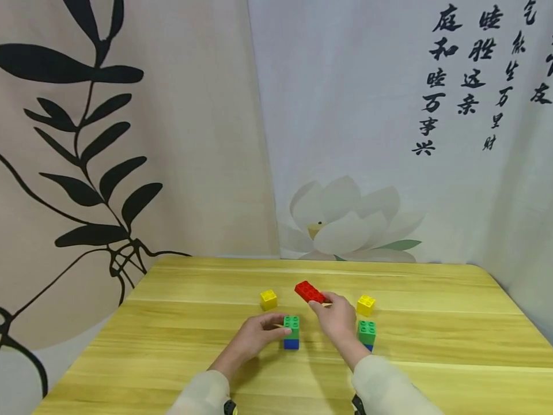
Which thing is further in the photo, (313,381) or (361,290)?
(361,290)

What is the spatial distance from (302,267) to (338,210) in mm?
221

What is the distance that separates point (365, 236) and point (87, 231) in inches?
26.68

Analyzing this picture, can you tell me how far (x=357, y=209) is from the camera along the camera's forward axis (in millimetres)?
739

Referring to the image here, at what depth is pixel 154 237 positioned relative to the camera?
85.1 centimetres

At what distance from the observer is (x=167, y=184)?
2.421 feet

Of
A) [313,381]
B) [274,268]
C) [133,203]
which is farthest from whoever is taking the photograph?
[274,268]

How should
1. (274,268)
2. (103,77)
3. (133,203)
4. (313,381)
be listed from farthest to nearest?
(274,268), (133,203), (103,77), (313,381)

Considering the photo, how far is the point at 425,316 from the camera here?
0.629 meters

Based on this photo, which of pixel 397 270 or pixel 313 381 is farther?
pixel 397 270

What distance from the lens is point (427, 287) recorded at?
71.7 centimetres

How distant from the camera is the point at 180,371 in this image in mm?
540

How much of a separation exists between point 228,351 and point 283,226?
385mm

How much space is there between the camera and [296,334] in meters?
0.549

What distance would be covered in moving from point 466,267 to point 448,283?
4.26 inches

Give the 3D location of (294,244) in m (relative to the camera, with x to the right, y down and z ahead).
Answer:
(0.055, 0.121, 0.816)

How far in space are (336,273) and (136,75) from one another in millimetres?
711

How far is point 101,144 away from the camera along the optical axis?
0.642 meters

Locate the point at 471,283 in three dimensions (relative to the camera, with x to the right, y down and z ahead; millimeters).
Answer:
(535, 232, 725)

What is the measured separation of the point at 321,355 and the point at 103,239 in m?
0.561

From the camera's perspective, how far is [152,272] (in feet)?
2.697

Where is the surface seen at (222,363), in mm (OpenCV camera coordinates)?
(-86, 279, 451)

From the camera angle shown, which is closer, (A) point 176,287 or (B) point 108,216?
(B) point 108,216
